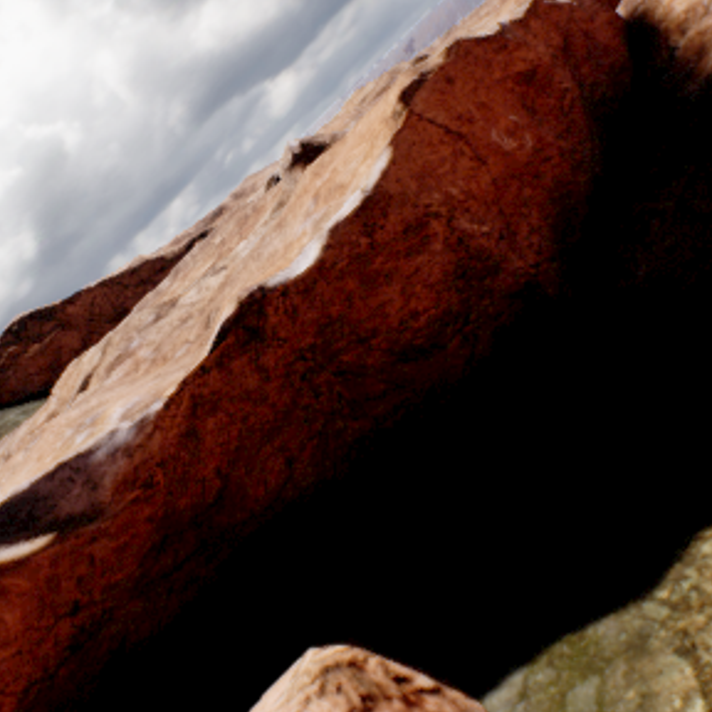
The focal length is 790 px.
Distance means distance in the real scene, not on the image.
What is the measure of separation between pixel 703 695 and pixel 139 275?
60585mm

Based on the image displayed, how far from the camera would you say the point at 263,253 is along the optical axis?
93.6 feet

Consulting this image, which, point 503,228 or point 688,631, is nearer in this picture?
point 688,631

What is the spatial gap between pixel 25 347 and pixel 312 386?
48428 mm

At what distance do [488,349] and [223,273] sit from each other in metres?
10.9

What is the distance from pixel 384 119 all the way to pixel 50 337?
47.8 m

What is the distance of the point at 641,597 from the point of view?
1632cm

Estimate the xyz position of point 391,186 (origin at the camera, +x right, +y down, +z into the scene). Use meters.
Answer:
(0.88, -4.88, 22.27)

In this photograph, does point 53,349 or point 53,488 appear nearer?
point 53,488

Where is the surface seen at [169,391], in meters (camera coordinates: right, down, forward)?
(-4.98, 0.85, 20.49)

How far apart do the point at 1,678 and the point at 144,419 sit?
7.14 meters

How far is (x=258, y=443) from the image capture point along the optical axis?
22.9m

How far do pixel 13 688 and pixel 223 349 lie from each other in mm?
9870

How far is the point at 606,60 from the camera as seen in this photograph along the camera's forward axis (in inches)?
1443

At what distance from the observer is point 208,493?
71.7ft

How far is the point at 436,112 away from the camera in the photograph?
2476 cm

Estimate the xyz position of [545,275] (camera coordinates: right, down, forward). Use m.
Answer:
(5.99, -2.89, 27.44)

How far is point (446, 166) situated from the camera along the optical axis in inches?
951

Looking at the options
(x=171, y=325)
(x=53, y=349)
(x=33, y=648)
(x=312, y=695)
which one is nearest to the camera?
(x=312, y=695)

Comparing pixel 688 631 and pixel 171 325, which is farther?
pixel 171 325

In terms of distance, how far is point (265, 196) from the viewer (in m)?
50.3

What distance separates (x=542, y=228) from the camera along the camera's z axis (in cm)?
2787

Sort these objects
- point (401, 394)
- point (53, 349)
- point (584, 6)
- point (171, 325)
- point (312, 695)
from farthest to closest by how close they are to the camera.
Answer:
point (53, 349) → point (584, 6) → point (171, 325) → point (401, 394) → point (312, 695)
